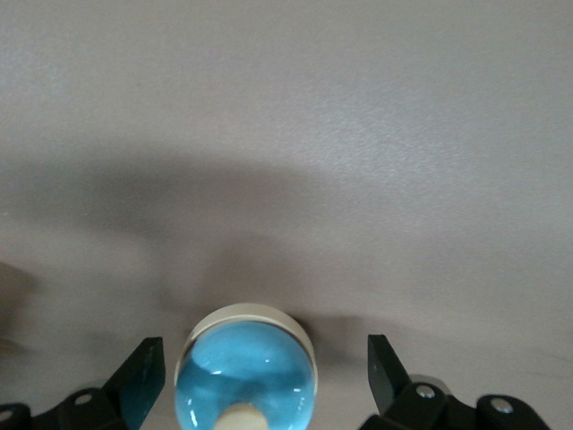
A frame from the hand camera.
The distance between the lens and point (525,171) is 15.7 cm.
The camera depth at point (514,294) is 16.5 cm.
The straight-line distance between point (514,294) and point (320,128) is 12.2 cm.
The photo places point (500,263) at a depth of 16.2 cm.
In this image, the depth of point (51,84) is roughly 14.2 cm.
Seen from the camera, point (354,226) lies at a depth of 15.6 cm.
